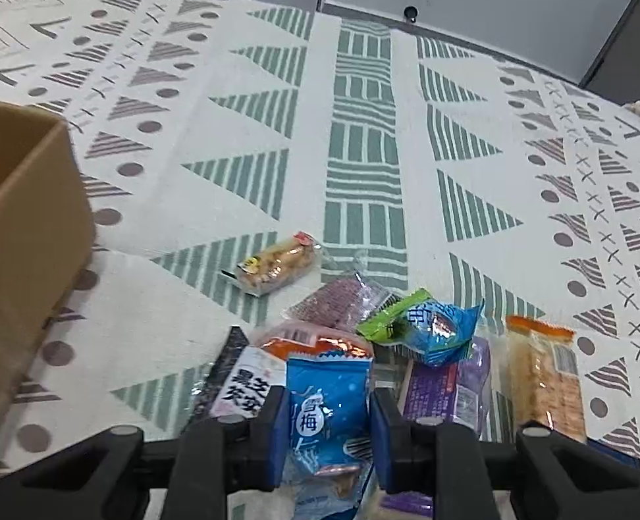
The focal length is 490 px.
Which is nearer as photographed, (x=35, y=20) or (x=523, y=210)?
(x=523, y=210)

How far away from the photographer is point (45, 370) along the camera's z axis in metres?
0.214

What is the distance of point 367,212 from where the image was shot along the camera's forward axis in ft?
1.083

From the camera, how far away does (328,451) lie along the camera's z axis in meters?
0.133

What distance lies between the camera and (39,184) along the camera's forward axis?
178mm

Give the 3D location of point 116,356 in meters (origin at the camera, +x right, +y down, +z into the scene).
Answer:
(-0.103, 0.048, 0.230)

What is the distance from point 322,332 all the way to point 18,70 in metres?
0.376

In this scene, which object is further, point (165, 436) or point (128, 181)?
point (128, 181)

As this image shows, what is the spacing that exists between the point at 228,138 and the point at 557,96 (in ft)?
1.245

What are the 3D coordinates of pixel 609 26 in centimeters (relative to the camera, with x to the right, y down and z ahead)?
(93.8, -77.8, 126.8)

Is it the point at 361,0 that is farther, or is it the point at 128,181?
the point at 361,0

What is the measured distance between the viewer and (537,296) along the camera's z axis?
31.5cm

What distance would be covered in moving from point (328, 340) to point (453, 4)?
4.773 ft

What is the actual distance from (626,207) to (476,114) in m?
0.172

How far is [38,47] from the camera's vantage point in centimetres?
39.1

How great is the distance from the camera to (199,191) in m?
0.309

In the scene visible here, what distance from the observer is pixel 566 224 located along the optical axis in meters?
0.366

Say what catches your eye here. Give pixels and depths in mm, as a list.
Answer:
- blue packet (328, 409): 135 mm
